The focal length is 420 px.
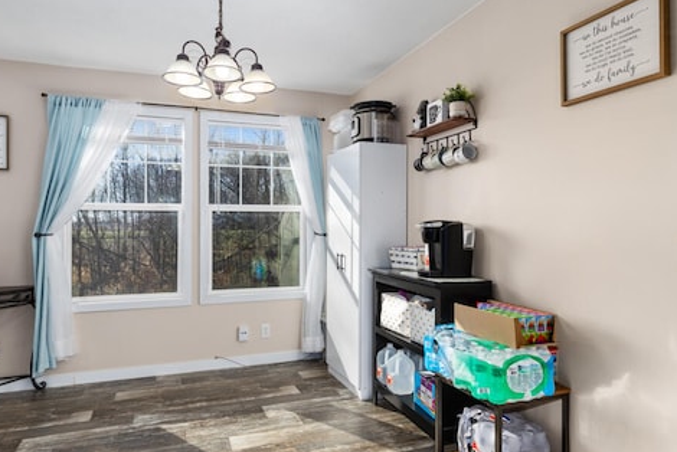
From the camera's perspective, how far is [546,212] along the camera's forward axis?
6.80 ft

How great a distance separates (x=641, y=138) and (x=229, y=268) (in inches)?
117

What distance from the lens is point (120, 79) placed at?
3.28 metres

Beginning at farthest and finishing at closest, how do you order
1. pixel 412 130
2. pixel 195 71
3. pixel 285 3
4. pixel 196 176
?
pixel 196 176, pixel 412 130, pixel 285 3, pixel 195 71

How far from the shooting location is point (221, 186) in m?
3.63

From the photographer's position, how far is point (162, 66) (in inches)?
126

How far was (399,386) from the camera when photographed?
2748 millimetres

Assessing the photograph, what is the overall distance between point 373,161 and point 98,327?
252cm

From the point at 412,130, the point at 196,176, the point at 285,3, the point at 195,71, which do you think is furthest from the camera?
the point at 196,176

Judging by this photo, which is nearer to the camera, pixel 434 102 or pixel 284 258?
pixel 434 102

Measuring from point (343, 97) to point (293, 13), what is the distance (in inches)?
62.1

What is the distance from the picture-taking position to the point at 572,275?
1.94 m

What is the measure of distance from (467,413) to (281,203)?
2.40 m

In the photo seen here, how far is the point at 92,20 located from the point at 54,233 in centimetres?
156

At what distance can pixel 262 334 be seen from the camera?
12.2 ft

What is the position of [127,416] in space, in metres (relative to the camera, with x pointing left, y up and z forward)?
(1.39, -1.25, 2.63)

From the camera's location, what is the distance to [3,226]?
116 inches

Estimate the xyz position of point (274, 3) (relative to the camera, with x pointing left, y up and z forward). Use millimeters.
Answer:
(369, 1251, 2374)

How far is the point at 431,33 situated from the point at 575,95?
48.6 inches

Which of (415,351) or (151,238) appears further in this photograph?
(151,238)

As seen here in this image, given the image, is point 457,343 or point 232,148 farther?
point 232,148

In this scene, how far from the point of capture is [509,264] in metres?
2.30

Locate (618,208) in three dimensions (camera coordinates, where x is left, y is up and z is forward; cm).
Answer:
(-109, 7, 176)
